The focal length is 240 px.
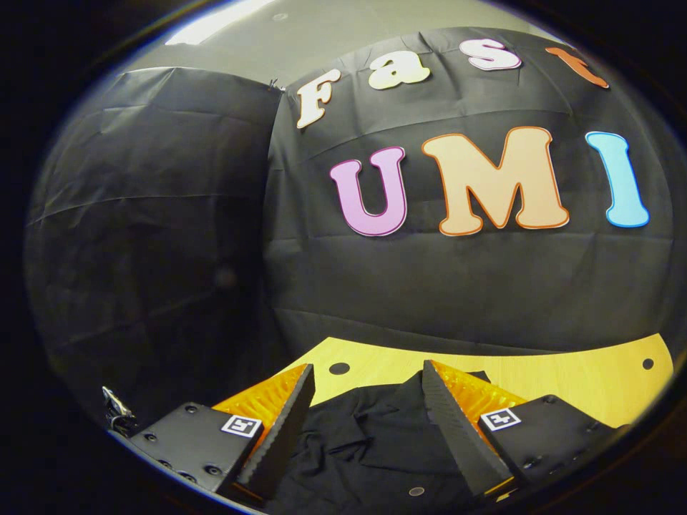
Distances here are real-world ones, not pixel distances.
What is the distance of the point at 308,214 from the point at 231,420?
86.5cm

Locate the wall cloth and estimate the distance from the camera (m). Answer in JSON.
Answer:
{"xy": [194, 250], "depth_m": 0.753}

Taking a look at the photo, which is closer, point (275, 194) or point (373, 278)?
point (373, 278)

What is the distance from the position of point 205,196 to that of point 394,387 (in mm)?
943

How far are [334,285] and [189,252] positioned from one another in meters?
0.564

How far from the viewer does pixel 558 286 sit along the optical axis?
1.285 ft

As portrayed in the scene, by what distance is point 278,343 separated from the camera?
1.032 metres

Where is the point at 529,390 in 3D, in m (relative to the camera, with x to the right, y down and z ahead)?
(0.345, 0.274, 0.264)

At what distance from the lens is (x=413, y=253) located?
645 mm

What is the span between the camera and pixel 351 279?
78.6 cm

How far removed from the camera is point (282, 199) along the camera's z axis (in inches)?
38.28

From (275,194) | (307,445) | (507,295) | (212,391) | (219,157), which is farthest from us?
(275,194)

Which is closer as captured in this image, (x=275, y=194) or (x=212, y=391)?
(x=212, y=391)

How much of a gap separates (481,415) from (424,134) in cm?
71.7

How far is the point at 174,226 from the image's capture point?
2.250ft

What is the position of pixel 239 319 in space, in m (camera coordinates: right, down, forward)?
(-0.440, 0.280, 0.886)

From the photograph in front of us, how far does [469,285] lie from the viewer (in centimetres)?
55.3

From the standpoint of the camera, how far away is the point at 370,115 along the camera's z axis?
66.2cm
